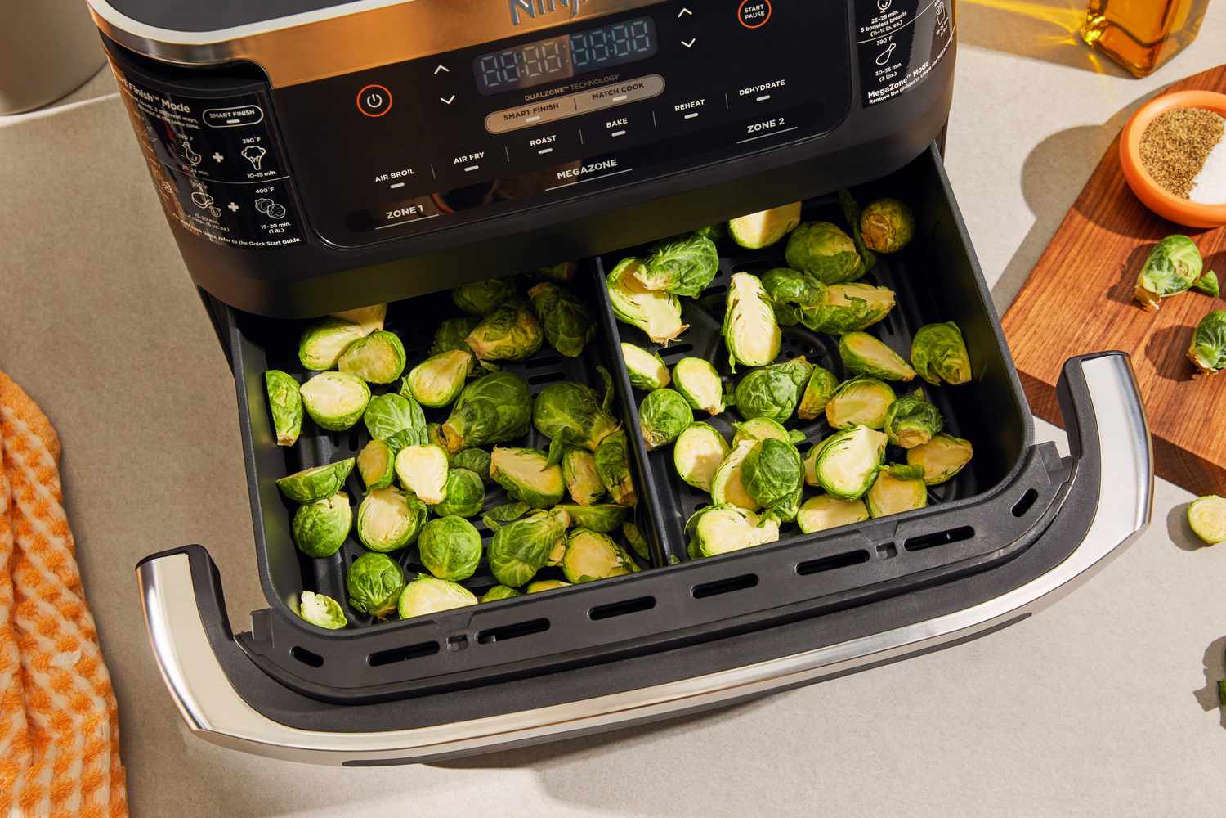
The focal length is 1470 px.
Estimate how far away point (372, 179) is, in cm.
61.3
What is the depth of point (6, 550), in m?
0.76
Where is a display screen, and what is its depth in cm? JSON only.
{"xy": [566, 56], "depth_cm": 59.6}
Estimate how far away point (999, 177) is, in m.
0.86
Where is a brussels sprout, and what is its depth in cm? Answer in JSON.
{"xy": [749, 323], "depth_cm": 69.0}
